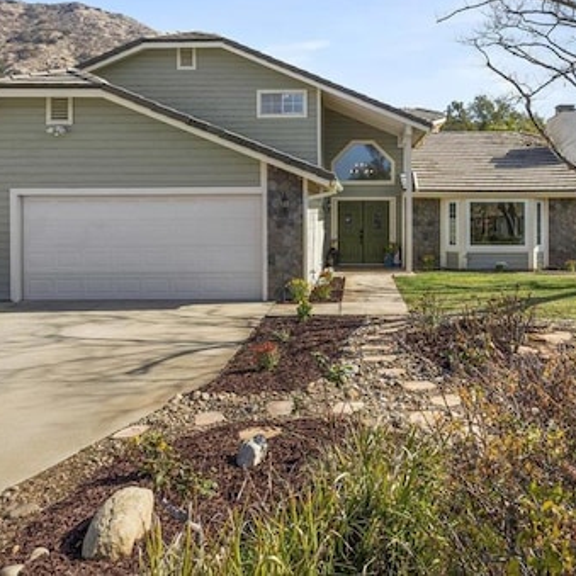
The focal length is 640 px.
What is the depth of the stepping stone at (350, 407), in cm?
535.9
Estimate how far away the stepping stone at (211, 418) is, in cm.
535.7
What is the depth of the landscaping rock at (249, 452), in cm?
407.4
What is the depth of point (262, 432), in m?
4.662
